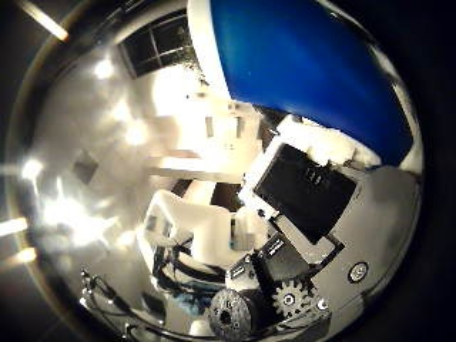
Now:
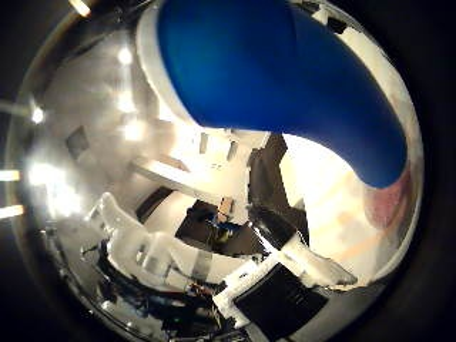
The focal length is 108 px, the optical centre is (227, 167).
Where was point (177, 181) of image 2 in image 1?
[194, 170]
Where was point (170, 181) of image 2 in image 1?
[187, 172]
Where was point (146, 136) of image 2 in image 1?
[149, 136]
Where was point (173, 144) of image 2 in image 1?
[178, 137]
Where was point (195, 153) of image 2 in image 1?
[204, 138]
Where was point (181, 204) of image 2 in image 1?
[203, 191]
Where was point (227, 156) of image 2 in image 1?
[236, 133]
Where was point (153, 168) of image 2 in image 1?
[167, 165]
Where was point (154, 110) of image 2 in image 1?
[151, 109]
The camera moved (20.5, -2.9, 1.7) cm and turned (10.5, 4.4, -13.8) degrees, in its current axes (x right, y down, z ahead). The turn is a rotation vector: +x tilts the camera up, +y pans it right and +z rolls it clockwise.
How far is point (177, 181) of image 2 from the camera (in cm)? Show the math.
In image 1: (194, 170)
Lens distortion: small
Corrected for the turn = (194, 170) rotated by (-10.5, -4.4, 13.8) degrees = (182, 181)
Parallax in x = 182 - 177 = 5 px, too small to triangulate
Estimated depth ≈ 306.3 cm
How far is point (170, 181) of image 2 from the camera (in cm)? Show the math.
In image 1: (187, 172)
Lens distortion: small
Corrected for the turn = (187, 172) rotated by (-10.5, -4.4, 13.8) degrees = (174, 181)
Parallax in x = 174 - 170 = 4 px, too small to triangulate
Estimated depth ≈ 315.7 cm
